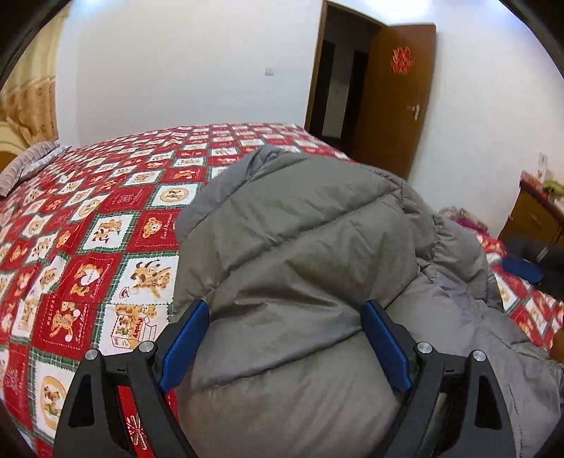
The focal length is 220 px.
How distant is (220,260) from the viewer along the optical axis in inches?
4.48

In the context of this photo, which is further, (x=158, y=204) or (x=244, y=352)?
(x=158, y=204)

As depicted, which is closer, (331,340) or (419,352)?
(419,352)

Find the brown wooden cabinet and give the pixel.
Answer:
(536, 215)

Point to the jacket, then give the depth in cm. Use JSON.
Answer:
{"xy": [300, 247], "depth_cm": 10.9}

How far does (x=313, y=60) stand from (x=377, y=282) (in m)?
2.259

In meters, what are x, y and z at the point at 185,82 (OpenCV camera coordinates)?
(-0.843, -1.364, 1.326)

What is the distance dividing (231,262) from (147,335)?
10.7 cm

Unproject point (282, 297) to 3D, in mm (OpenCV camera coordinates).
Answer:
(-1, 27, 103)

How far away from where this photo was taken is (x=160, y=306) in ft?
0.531

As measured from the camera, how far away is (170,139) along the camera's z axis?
2.328 ft

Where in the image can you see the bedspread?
[88, 229]

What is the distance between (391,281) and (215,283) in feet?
0.337

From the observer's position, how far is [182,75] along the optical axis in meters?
1.277

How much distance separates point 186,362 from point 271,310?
0.047 meters

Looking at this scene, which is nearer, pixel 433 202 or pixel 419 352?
pixel 419 352

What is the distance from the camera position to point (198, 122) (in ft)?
5.256

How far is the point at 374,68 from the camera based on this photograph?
5.524 ft

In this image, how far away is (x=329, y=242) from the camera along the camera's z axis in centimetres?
10.9

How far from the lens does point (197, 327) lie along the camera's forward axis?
3.51 inches
